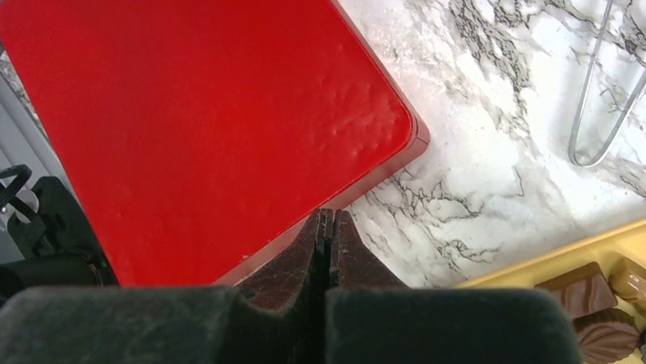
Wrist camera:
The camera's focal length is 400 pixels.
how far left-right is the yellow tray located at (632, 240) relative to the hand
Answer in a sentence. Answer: Relative to the jaws, the side-to-side position of the yellow tray is 6.2 inches to the right.
